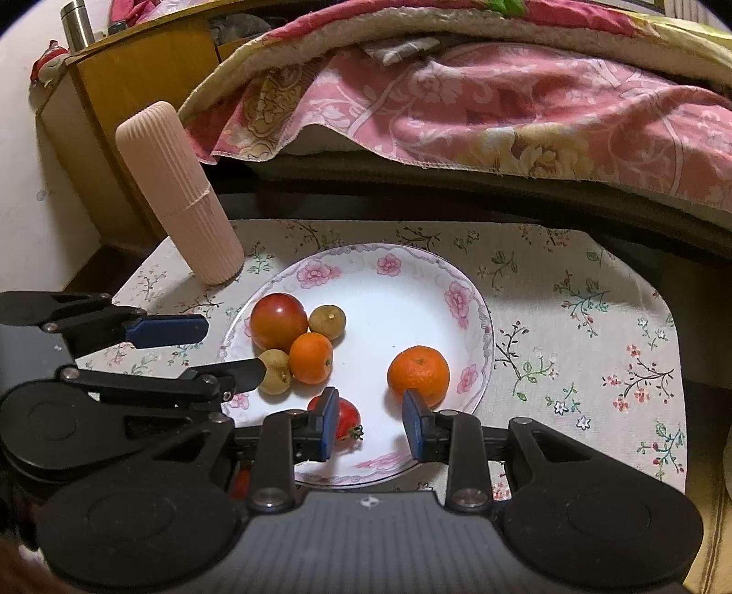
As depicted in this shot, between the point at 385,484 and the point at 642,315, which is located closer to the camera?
the point at 385,484

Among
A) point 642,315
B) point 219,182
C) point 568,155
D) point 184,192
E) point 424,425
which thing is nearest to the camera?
point 424,425

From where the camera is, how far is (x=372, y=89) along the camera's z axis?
219 millimetres

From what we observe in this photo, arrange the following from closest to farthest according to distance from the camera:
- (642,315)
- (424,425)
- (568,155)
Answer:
1. (424,425)
2. (568,155)
3. (642,315)

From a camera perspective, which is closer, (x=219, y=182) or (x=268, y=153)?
(x=268, y=153)

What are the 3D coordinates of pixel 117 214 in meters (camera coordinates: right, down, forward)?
(-0.614, -0.252, 0.636)

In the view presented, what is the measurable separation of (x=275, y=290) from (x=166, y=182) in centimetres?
13.2

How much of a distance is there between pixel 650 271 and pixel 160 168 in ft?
1.29

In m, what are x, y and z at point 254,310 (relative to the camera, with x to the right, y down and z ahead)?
(-0.079, -0.004, 0.224)

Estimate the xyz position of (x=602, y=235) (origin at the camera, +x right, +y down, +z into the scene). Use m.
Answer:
(0.170, -0.060, 0.202)

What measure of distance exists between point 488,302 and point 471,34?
0.680 feet

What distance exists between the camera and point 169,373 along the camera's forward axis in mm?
260

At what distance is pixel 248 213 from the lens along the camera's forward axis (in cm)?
35.0

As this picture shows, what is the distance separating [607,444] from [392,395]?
139mm

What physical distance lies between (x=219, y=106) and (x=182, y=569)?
0.39m

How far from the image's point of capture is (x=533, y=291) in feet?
0.78

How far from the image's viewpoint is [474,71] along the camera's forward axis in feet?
0.59

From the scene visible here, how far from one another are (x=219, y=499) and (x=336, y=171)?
0.980 feet

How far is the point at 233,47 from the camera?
1.970 ft

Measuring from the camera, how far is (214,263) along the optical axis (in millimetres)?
299

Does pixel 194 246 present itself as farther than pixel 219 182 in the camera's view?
No

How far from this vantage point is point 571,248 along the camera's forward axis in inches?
8.29

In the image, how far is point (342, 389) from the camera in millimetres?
216
